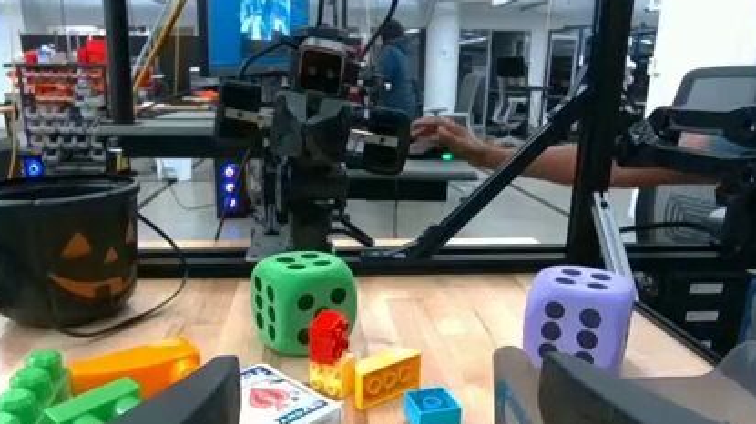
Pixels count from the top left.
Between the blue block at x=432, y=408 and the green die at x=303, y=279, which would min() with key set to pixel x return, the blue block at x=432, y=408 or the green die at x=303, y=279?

the green die

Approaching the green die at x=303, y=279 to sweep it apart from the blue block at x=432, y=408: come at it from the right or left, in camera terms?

right

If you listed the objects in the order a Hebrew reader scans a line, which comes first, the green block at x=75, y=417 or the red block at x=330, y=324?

the red block

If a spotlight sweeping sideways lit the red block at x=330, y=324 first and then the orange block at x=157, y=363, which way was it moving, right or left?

left

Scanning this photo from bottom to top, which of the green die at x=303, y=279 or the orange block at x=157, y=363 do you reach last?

the green die

